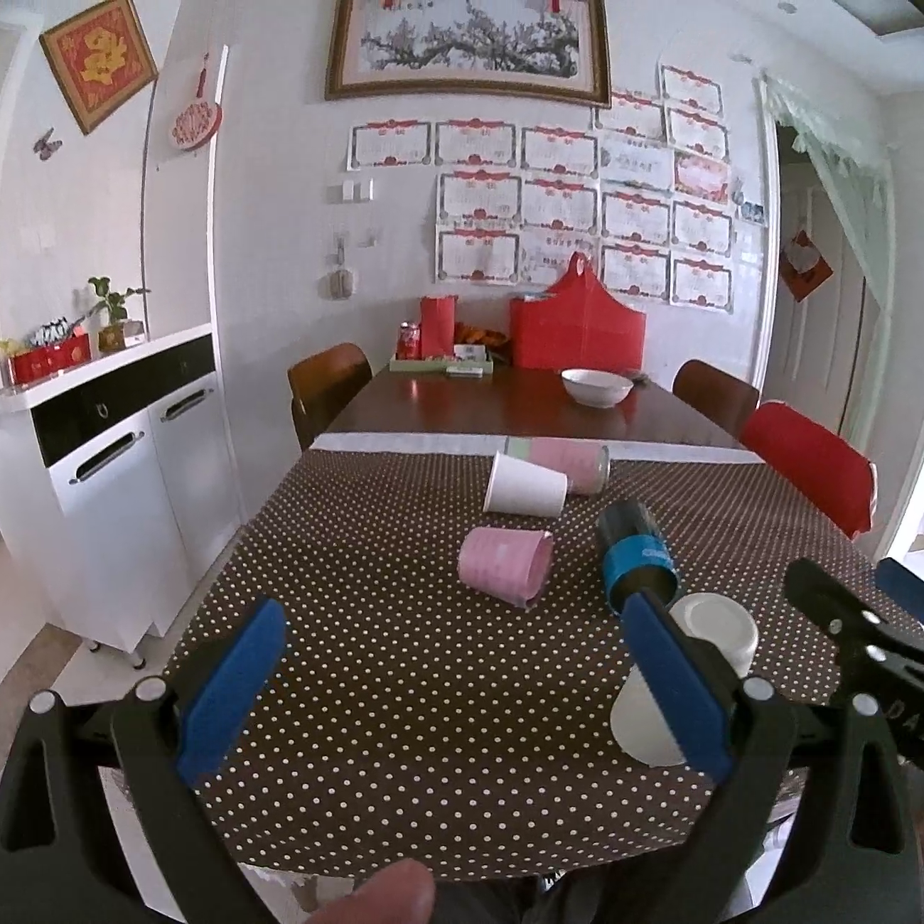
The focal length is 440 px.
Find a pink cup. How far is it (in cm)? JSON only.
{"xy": [501, 563], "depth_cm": 36.2}
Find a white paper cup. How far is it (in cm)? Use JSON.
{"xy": [524, 489], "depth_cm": 49.4}
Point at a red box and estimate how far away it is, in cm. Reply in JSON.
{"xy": [580, 328], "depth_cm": 122.8}
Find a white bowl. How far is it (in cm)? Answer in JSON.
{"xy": [595, 389], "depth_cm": 92.0}
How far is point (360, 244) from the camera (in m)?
1.32
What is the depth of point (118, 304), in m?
1.05
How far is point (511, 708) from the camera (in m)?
0.28
